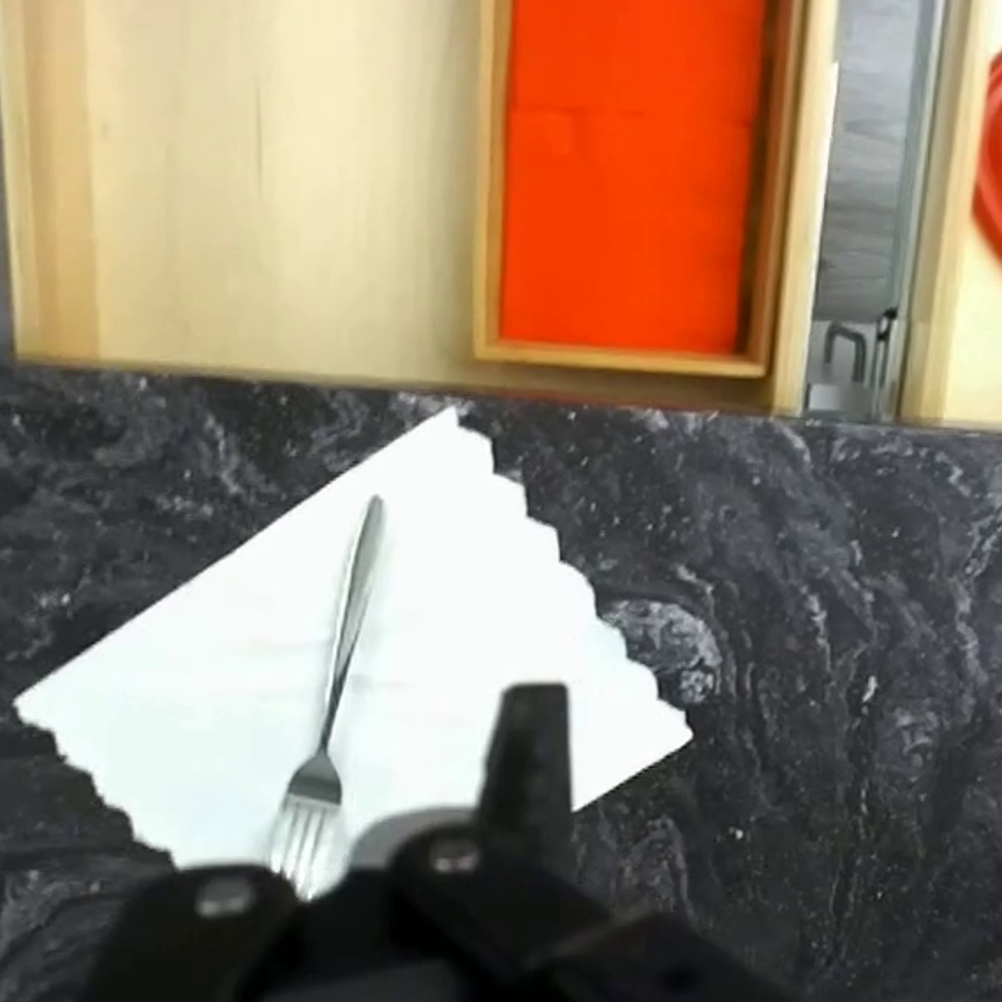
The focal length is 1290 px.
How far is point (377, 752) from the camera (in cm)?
61.1
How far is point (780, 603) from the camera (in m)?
0.608
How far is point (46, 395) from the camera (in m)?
0.552
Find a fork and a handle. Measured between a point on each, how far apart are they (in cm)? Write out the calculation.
Fork: pixel (316, 789), depth ≈ 60.5 cm
Handle: pixel (370, 520), depth ≈ 57.7 cm
Difference in the image plane ≈ 12.9 cm
Depth difference = 60.5 - 57.7 = 2.8 cm
Total distance = √(difference in the image plane² + depth difference²) = √(12.9² + 2.8²) = 13.2 cm
